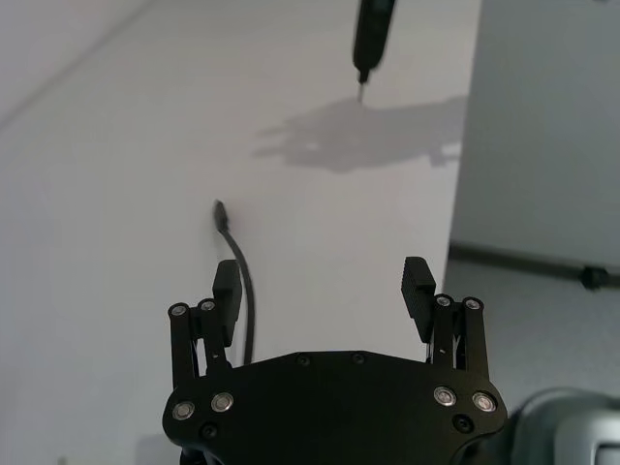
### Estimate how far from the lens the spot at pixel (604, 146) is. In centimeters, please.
83.5 centimeters

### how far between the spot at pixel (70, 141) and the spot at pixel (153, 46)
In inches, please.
10.7 inches

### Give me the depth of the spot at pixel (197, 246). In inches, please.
11.7 inches

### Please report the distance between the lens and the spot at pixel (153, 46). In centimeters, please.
59.8 centimeters

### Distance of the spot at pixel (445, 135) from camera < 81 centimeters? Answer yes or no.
yes

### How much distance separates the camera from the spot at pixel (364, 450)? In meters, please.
0.090 meters

